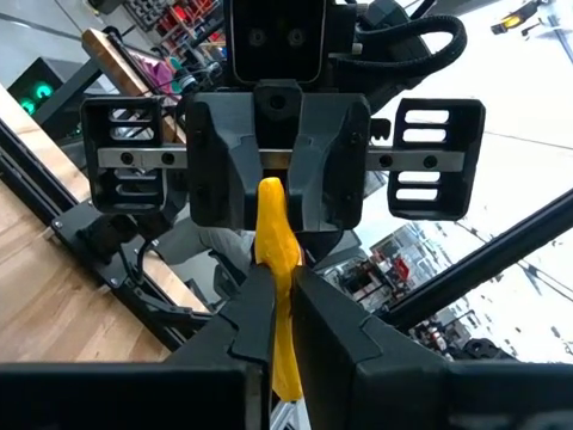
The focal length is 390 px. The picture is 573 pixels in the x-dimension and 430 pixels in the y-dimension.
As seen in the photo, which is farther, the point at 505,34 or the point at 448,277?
the point at 505,34

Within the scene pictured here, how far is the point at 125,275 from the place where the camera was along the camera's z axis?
554 millimetres

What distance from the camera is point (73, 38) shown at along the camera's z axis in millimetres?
3739

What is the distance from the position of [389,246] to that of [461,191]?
4.255 meters

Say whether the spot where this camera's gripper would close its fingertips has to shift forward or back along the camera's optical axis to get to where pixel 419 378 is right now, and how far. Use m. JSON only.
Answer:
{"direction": "back", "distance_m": 0.067}

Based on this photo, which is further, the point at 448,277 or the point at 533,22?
the point at 533,22

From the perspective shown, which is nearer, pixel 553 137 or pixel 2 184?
pixel 2 184

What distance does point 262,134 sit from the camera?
0.188 metres

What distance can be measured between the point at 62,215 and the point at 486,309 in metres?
4.524

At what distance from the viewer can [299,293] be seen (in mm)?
91

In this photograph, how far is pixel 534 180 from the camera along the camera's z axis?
12.162ft

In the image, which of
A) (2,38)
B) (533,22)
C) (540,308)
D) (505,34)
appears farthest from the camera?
(540,308)

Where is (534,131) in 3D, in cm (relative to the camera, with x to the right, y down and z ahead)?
(209.6, -70.5, 346.8)

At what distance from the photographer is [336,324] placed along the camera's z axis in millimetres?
72

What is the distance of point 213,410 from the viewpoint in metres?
0.035

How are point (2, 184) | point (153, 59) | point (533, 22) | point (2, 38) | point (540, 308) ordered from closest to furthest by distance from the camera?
1. point (2, 184)
2. point (153, 59)
3. point (2, 38)
4. point (533, 22)
5. point (540, 308)

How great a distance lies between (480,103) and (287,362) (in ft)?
0.460

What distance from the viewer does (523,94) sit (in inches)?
130.03

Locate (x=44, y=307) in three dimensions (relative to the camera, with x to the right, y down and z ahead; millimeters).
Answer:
(-278, 106, 418)

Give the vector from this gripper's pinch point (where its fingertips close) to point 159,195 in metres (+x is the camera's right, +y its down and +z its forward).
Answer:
(-0.067, -0.030, 0.086)

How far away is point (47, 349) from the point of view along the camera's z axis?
389mm

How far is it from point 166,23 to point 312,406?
536.0 cm

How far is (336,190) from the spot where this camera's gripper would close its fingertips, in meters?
0.072

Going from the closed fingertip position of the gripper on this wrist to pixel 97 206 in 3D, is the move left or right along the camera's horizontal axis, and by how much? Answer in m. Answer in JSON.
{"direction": "left", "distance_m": 0.095}

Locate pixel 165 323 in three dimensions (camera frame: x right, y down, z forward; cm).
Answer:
(-18.2, 16.2, 56.4)

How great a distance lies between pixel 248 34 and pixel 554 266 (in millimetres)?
4660

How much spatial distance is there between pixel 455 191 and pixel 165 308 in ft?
1.581
